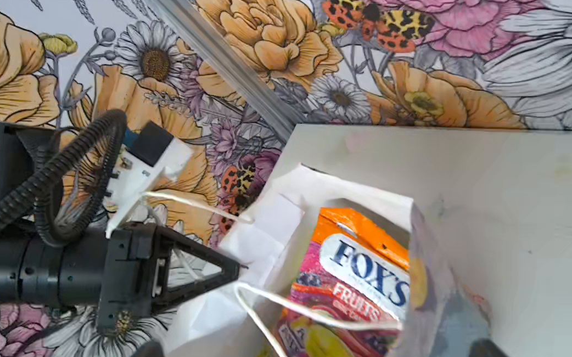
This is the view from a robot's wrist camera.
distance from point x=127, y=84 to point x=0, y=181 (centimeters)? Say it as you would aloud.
thirty-eight centimetres

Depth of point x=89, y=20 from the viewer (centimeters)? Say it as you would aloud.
fifty-seven centimetres

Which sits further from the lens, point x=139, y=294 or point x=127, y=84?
point x=127, y=84

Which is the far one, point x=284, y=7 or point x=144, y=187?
point x=284, y=7

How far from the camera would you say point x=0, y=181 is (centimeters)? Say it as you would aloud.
twenty-eight centimetres

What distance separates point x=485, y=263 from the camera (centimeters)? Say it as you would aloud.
forty-three centimetres

